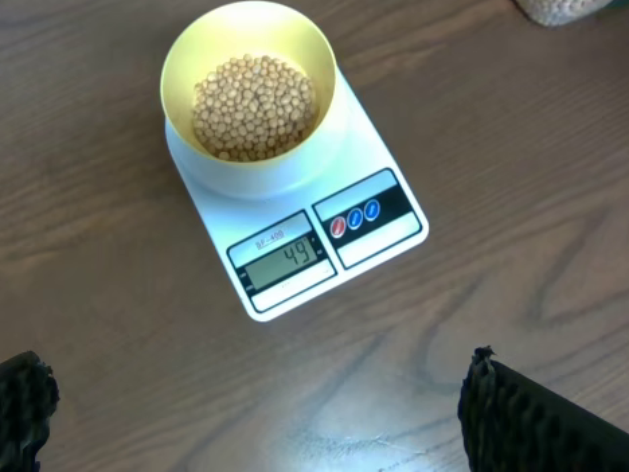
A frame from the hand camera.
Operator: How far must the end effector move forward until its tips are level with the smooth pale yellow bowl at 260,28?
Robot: 27.6 centimeters
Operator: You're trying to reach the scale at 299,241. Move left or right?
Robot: Right
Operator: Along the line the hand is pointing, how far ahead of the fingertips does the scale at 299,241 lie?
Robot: 22.1 centimeters
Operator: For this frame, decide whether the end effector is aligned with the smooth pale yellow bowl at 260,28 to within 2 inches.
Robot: Nope
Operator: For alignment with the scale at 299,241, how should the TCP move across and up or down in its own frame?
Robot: Right 2.9 centimeters and down 8.0 centimeters
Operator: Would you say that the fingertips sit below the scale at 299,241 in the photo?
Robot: Yep
